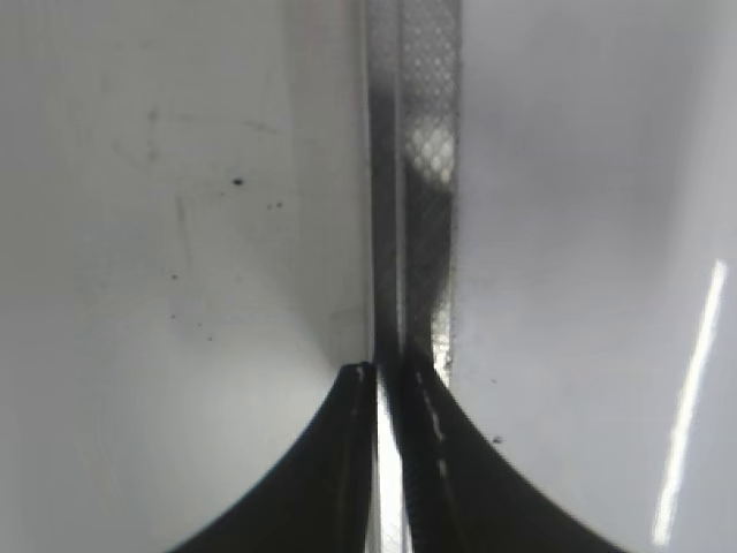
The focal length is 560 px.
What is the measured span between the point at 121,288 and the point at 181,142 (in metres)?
0.03

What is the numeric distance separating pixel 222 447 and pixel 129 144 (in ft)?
0.24

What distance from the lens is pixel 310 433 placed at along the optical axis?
8.9 cm

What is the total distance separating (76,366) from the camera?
0.405ft

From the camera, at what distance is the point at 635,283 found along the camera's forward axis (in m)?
0.12

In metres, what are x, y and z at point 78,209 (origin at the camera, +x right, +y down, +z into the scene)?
(-0.056, -0.009, 0.111)

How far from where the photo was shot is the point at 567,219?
0.387 ft

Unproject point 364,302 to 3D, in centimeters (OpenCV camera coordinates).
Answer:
(-0.1, 1.0, 12.4)

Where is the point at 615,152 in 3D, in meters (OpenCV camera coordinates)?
(0.049, -0.021, 0.114)

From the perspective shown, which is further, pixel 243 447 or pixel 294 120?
pixel 243 447

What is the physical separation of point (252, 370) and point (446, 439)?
0.06 metres

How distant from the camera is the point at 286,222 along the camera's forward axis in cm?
11.7

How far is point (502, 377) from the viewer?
130 millimetres

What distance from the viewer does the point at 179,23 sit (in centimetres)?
10.1

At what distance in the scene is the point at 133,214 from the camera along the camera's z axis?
0.369 ft

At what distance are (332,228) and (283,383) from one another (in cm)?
3.7

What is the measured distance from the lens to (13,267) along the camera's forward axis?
0.12 m

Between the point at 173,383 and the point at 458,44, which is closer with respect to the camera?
the point at 458,44

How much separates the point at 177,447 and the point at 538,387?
8.5cm

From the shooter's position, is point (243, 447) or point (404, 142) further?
point (243, 447)

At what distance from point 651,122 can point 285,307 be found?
8.3cm
